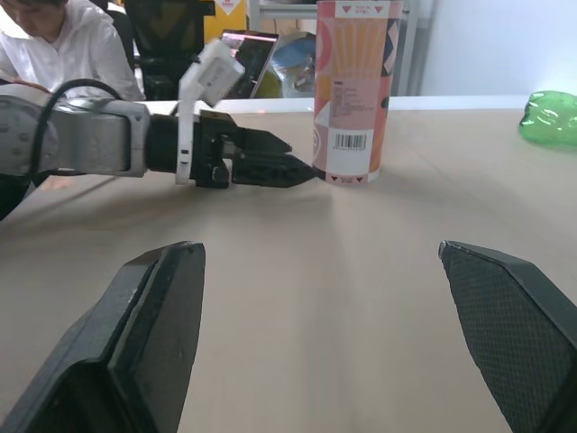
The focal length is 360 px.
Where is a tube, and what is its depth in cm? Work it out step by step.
Pixel: (355, 90)
Endpoints: (314, 89), (389, 93)
Apparent span = √((389 − 314)² + (93 − 89)²) = 75 px
Real span ≈ 6.6 cm
Distance = focal length × real span / apparent span = 360 × 6.6 / 75 = 31.7 cm
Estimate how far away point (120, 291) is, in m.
0.066
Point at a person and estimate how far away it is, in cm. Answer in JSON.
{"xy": [45, 45], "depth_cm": 111.5}
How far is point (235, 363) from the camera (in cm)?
16.4
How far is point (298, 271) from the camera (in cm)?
22.3
